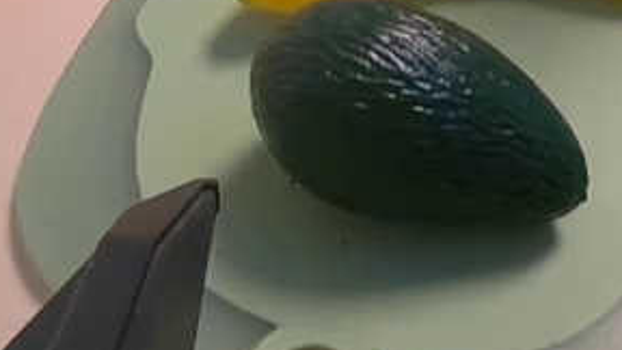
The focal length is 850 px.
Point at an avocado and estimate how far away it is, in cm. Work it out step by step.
Position in the image: (391, 111)
Opposite edges: (251, 95), (569, 127)
Size in pixels = sqrt((569 - 251)^2 + (127 - 95)^2) = 320 px
Real size ≈ 8.3 cm
Depth = focal length * real size / size in pixels = 850 * 8.3 / 320 = 22.0 cm
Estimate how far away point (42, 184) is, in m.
0.251
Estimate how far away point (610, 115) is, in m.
0.267
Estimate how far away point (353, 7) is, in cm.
21.7
